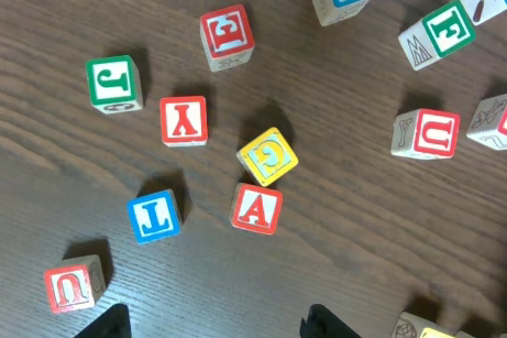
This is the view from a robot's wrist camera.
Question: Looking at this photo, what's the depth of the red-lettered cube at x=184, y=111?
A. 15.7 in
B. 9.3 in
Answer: B. 9.3 in

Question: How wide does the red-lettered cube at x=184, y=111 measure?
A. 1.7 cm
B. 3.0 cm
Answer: B. 3.0 cm

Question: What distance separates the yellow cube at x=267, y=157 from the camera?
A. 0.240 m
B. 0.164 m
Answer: A. 0.240 m

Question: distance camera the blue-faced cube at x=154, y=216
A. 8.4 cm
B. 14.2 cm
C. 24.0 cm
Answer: C. 24.0 cm

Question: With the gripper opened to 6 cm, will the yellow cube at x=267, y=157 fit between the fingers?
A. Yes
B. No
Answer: A. Yes

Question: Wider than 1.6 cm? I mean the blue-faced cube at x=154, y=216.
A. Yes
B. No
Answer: A. Yes

